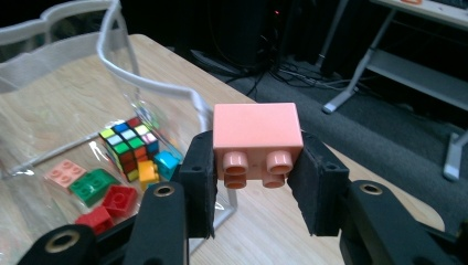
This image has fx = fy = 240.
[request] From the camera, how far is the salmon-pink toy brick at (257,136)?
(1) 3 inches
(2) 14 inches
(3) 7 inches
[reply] (1) 3 inches
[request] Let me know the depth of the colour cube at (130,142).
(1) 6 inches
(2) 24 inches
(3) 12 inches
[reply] (3) 12 inches
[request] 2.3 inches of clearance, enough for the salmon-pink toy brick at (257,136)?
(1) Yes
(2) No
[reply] (1) Yes
